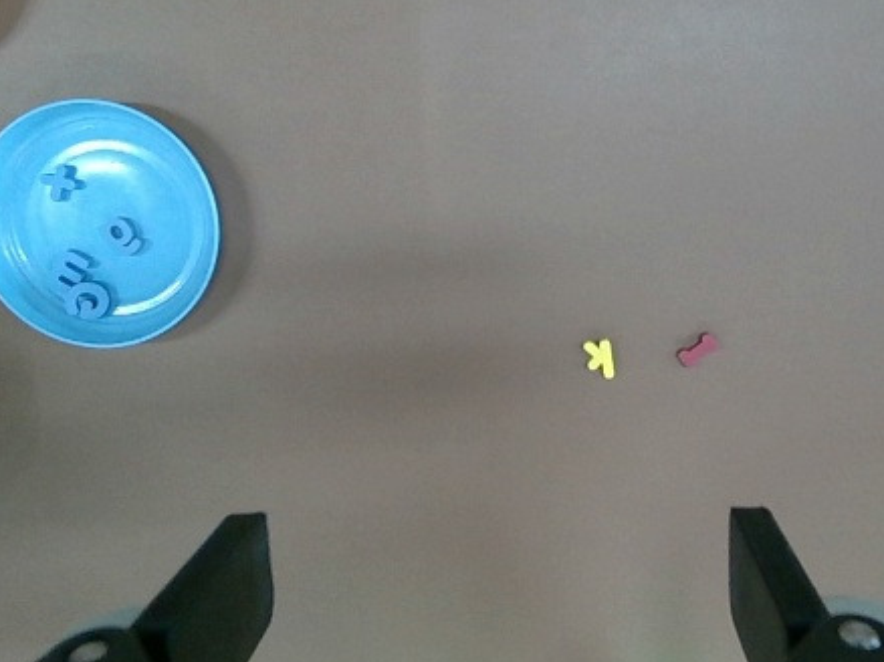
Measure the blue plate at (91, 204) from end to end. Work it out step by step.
Physical span ≈ 19.8 cm
Edge pixels: (2, 132), (185, 315)
Apparent span = √((185 − 2)² + (315 − 132)²) = 259 px
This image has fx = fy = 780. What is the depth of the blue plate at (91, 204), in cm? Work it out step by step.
Distance = focal length × physical span ÷ apparent span = 780 × 19.8 ÷ 259 = 59.6 cm
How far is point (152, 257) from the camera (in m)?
0.634
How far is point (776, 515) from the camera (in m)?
0.683
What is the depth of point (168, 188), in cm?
62.6
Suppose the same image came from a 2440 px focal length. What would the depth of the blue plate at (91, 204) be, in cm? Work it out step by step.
Distance = focal length × physical span ÷ apparent span = 2440 × 19.8 ÷ 259 = 186.5 cm
